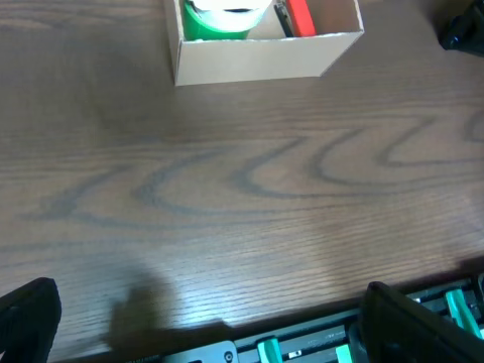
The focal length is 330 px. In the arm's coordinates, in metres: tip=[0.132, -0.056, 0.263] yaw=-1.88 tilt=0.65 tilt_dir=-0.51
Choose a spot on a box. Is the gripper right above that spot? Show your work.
Box: at (267, 56)
Going straight down, the gripper lands at: (168, 256)
Gap right in the image ≈ 0.095 m
Gap up in the image ≈ 0.212 m
Image right, in the arm's axes = (cos(yaw), sin(yaw)) = (cos(-1.88), sin(-1.88)) = (-0.304, -0.953)
Image up, in the arm's axes = (-sin(yaw), cos(yaw)) = (0.953, -0.304)
Move = gap right × image right + gap up × image up = 0.095 × (-0.304, -0.953) + 0.212 × (0.953, -0.304) = (0.173, -0.155) m
Target = tip + move = (0.132, -0.056) + (0.173, -0.155) = (0.305, -0.211) m
Distance to move = √(0.173² + (-0.155)²) = 0.232 m
Lined up (within 0.02 m)? 0.232 ≥ 0.02, so no
